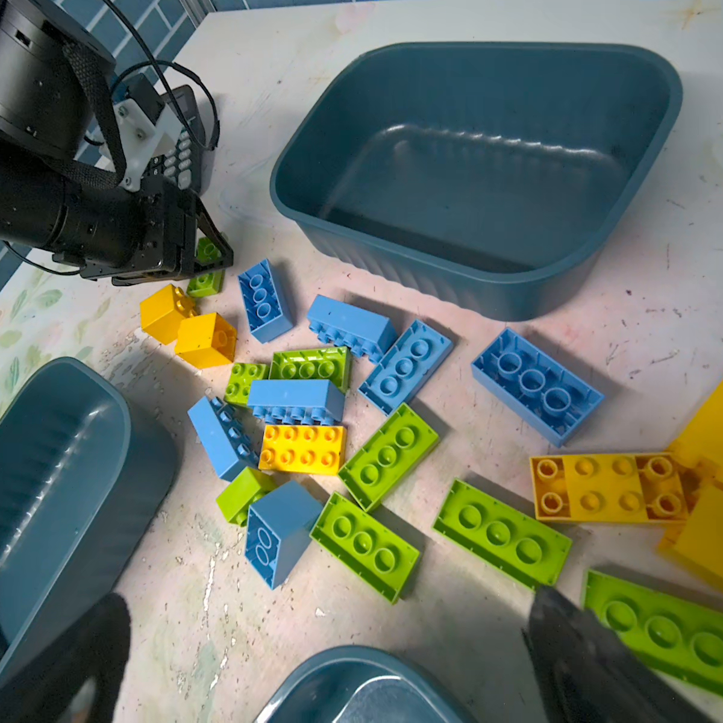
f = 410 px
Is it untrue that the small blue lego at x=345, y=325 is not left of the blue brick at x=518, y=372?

yes

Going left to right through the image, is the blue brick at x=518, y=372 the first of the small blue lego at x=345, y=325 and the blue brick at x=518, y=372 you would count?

no

